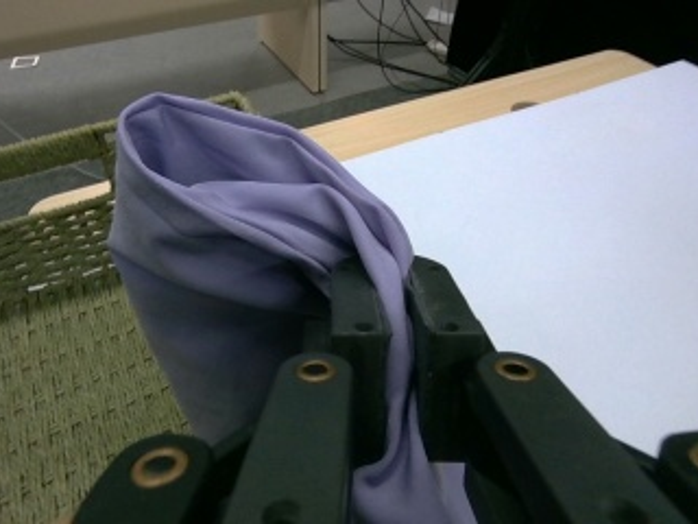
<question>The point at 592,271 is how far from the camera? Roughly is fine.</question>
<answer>It's roughly 0.37 m from the lens.</answer>
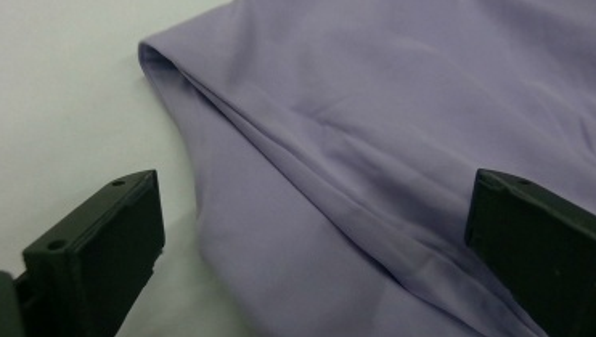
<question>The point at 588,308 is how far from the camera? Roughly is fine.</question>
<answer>It's roughly 0.06 m from the lens.</answer>
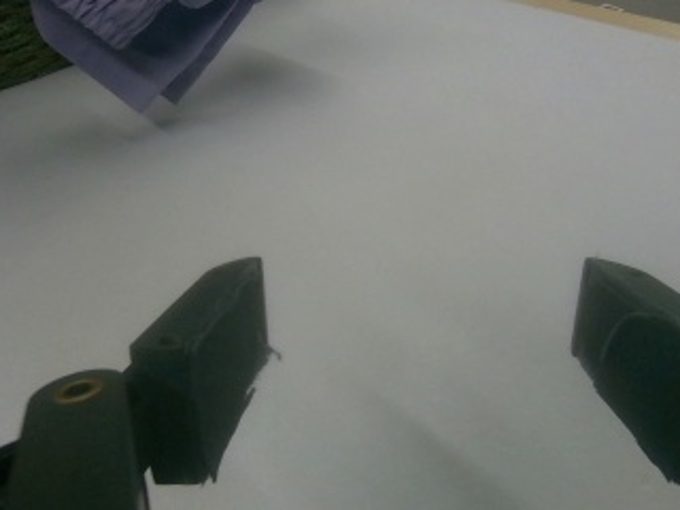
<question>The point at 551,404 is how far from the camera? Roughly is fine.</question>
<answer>It's roughly 0.15 m from the lens.</answer>
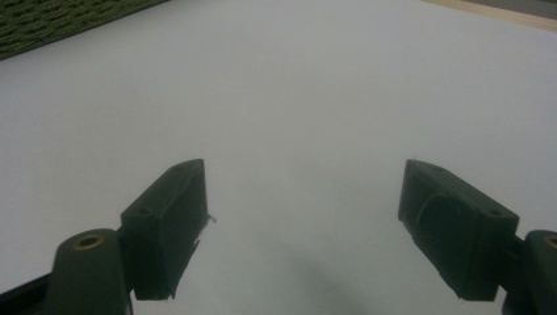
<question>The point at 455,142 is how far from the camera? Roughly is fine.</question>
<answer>It's roughly 0.20 m from the lens.</answer>
